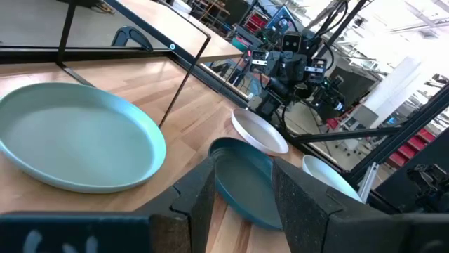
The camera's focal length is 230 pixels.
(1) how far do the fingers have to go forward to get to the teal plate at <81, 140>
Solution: 164 mm
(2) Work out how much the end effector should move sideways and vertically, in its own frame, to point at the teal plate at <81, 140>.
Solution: 192 mm left / 55 mm down
